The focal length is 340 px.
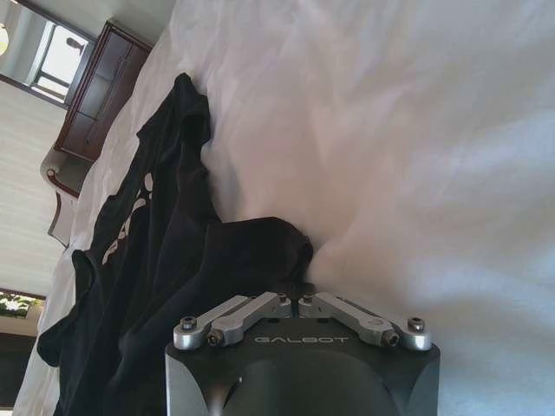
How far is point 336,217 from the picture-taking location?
0.196 metres

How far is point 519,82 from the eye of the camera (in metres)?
0.137

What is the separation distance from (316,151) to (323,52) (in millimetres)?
85

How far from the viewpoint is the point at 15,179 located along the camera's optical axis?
3.334 metres

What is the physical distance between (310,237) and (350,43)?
13.7cm

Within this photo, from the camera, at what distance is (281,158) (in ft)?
0.864

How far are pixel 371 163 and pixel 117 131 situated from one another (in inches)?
48.31

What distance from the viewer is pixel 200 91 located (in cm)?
54.2

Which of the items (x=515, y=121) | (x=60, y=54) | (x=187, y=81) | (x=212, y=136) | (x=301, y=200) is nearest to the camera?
(x=515, y=121)

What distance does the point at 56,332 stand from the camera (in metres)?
0.582

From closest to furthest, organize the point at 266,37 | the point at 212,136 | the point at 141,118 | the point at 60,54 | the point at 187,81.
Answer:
1. the point at 266,37
2. the point at 212,136
3. the point at 187,81
4. the point at 141,118
5. the point at 60,54

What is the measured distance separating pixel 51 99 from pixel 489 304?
3.734m

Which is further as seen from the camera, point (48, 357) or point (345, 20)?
point (48, 357)

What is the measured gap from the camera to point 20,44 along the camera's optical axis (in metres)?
2.792

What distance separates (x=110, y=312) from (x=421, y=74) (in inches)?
16.45

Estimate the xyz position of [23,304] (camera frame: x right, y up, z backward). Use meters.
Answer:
(-3.745, -1.414, -5.038)

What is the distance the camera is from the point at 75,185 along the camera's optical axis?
2.918 meters

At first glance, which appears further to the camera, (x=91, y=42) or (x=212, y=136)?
(x=91, y=42)

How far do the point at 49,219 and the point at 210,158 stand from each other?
13.183 ft

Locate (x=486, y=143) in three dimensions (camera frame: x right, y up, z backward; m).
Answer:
(0.087, 0.028, -0.139)

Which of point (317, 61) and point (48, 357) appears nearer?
point (317, 61)

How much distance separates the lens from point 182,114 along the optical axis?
517 mm

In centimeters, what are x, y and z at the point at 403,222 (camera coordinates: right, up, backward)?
(6.0, -0.6, -15.8)
